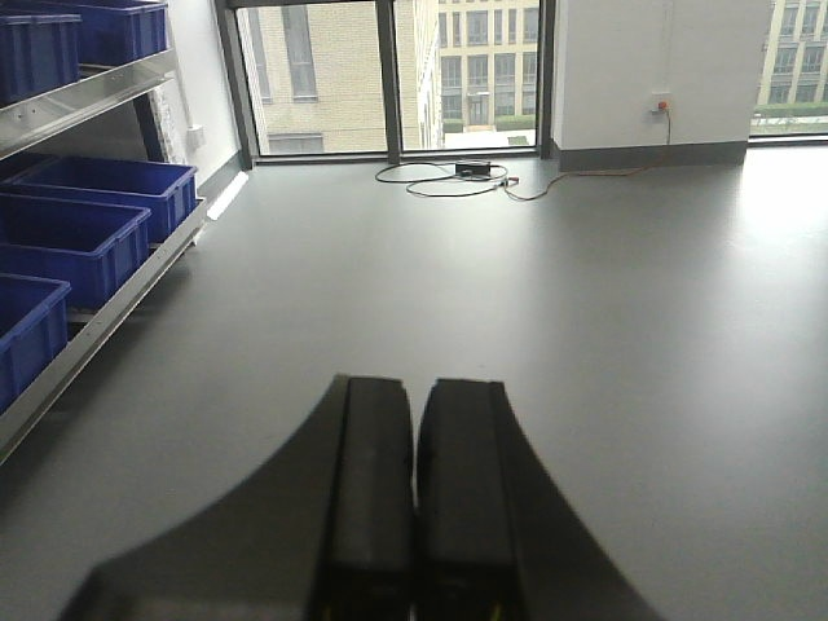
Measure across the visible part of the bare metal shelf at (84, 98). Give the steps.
Actual span ≈ 10.2 cm
Endpoints: (77, 81), (93, 118)
Apparent span = √((93 - 77)² + (118 - 81)²) = 40 px
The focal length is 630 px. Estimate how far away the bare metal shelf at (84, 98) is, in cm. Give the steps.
Distance = focal length × actual span / apparent span = 630 × 10.2 / 40 = 160.7 cm
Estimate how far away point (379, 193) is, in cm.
292.0
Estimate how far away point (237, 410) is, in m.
1.549
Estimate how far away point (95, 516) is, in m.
1.277
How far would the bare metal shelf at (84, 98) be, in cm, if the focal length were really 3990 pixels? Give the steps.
Distance = focal length × actual span / apparent span = 3990 × 10.2 / 40 = 1017.5 cm
